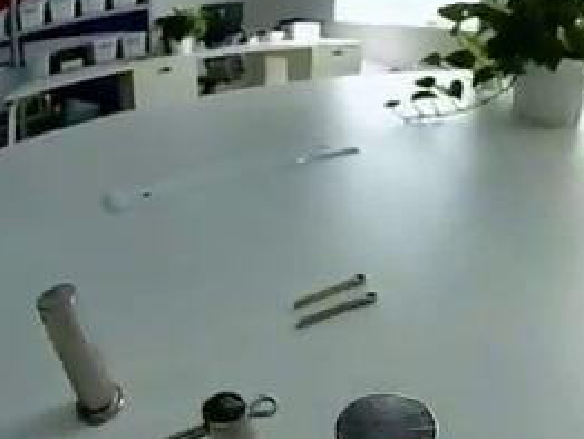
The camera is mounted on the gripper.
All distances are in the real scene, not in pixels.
* **straight-line distance pixel (462, 435) to pixel (384, 382):** 0.047 m
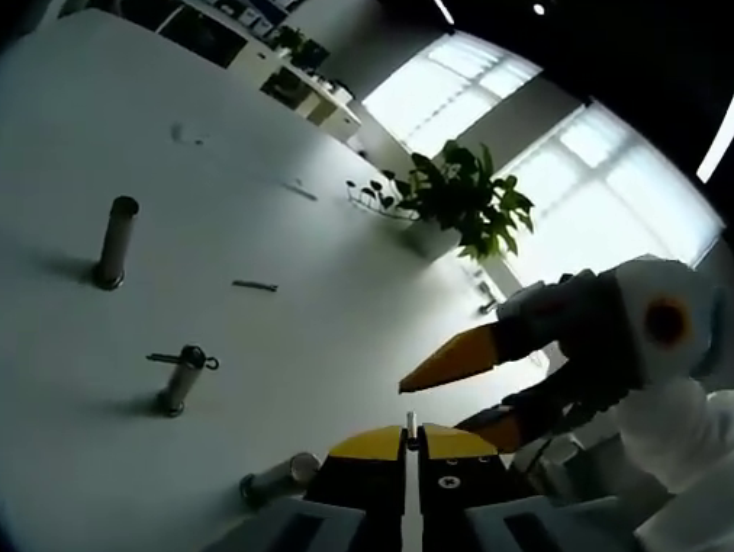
* **straight-line distance pixel (287, 484) to pixel (348, 98):** 4.047 m
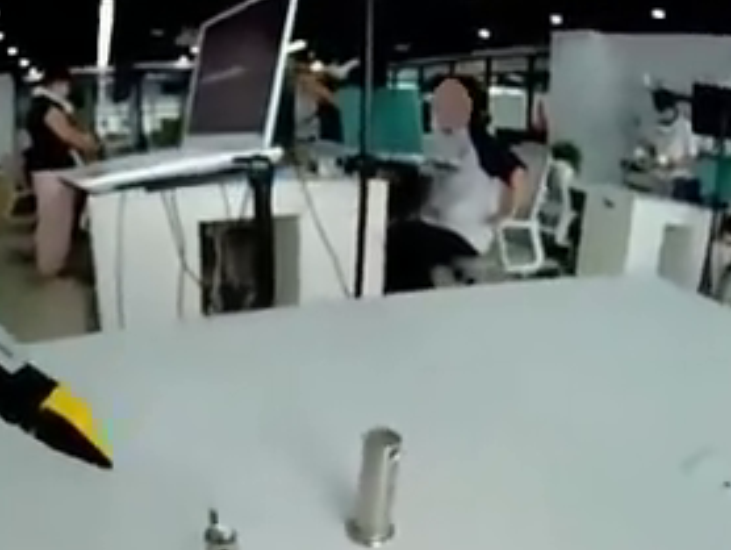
* **straight-line distance pixel (571, 540) to pixel (553, 243):** 3.507 m
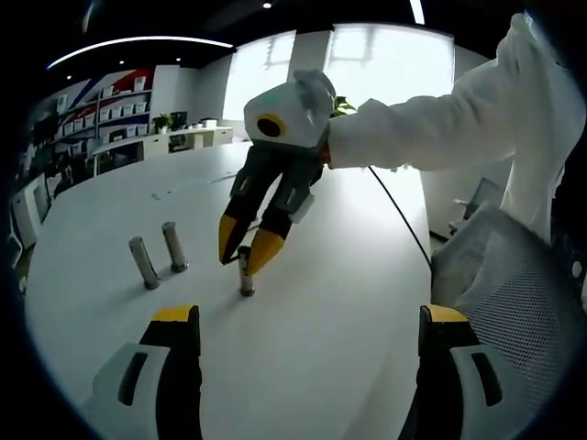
* **straight-line distance pixel (360, 303) to pixel (268, 105):** 0.233 m
